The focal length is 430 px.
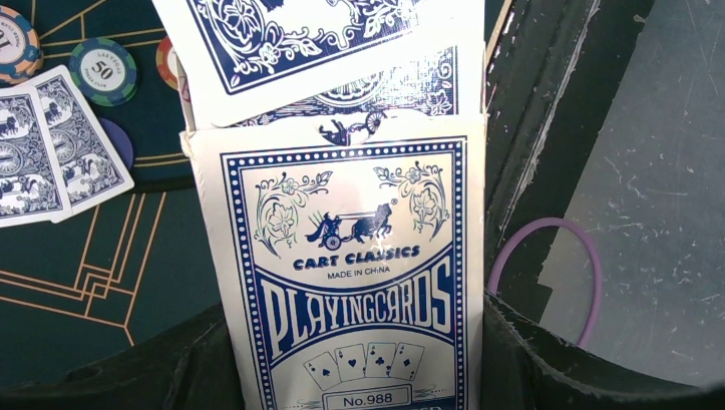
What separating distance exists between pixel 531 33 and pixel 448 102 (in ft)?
0.954

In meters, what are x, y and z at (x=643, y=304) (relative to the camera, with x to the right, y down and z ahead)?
(0.265, 0.094, 0.385)

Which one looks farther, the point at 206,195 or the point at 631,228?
the point at 631,228

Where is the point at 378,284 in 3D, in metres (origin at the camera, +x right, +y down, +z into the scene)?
(0.004, 0.019, 0.102)

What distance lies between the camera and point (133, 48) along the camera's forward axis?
301 millimetres

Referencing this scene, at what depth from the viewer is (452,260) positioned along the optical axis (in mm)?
103

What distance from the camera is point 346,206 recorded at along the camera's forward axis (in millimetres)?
97

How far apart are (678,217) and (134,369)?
447 millimetres

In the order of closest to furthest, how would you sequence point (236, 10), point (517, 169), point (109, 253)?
point (236, 10) → point (109, 253) → point (517, 169)

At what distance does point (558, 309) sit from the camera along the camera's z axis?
0.373 m

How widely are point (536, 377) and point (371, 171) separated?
5.3 cm

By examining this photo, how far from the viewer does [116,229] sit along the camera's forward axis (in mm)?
321

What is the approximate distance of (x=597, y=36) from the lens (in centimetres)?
33.9

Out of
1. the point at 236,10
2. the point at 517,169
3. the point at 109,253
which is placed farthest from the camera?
the point at 517,169

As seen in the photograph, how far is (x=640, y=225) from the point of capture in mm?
371

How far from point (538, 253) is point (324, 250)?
0.311 meters

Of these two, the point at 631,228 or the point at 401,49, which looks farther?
the point at 631,228

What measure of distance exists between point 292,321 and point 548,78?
32.1 centimetres

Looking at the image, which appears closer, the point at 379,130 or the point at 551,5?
the point at 379,130

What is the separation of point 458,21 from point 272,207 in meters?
0.057

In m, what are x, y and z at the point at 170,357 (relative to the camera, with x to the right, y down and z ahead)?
(-0.036, 0.029, 0.082)

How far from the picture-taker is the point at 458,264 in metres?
0.104

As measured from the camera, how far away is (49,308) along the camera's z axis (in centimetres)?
32.4
